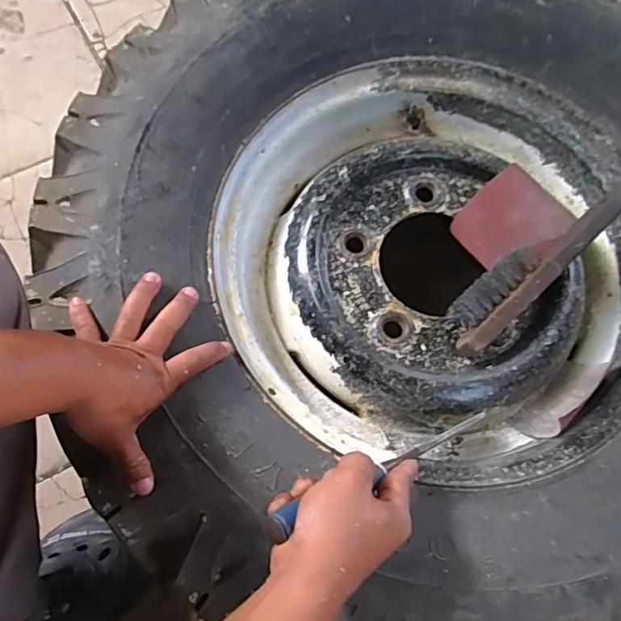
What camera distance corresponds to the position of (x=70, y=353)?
326 millimetres

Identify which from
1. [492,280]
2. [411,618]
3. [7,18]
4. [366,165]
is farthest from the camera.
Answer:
[7,18]

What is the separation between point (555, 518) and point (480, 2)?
1.699 feet

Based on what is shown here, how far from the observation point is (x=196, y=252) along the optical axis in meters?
0.496

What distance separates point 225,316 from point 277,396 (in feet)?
0.288

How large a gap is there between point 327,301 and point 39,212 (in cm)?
28.1

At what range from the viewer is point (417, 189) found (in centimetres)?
59.5

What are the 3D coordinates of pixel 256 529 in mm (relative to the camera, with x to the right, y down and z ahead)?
(-43, 173, 390)

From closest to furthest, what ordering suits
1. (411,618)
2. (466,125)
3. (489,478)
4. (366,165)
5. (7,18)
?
(411,618), (489,478), (366,165), (466,125), (7,18)

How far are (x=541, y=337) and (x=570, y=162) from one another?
0.704 feet

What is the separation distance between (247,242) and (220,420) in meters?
0.204

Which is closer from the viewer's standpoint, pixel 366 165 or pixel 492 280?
pixel 492 280

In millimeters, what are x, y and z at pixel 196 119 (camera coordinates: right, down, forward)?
(-113, -178, 537)

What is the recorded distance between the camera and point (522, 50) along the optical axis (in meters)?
0.627

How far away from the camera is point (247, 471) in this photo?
15.83 inches

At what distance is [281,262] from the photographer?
1.810 ft

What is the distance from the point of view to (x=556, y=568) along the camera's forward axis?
1.312 feet

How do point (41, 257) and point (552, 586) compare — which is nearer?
point (552, 586)

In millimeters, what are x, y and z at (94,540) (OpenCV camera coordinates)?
(-230, 244, 508)

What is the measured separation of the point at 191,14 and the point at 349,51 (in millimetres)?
168

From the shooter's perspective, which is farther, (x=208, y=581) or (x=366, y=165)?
(x=366, y=165)

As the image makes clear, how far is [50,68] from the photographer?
2.612 feet

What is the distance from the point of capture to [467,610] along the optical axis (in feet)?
1.259
